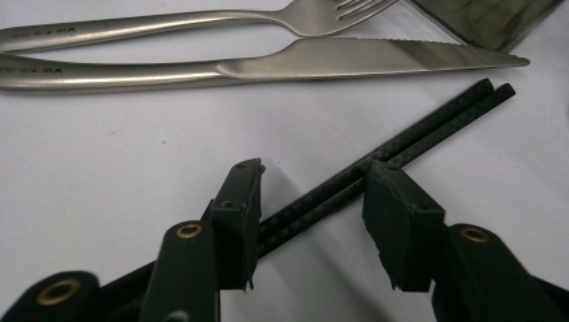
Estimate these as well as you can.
Which lies at the greater depth: pixel (363, 282) or pixel (246, 216)?
a) pixel (363, 282)
b) pixel (246, 216)
a)
Which lies at the greater depth: pixel (172, 142) or pixel (400, 239)?
a) pixel (400, 239)
b) pixel (172, 142)
b)
Which lies at the greater depth: pixel (554, 61) or pixel (149, 244)?
a) pixel (554, 61)
b) pixel (149, 244)
a)
What's the camera depth reading for pixel (332, 247)?
a) 47.2 centimetres
b) 17.2 centimetres
c) 10.4 centimetres
d) 28.5 centimetres
c)
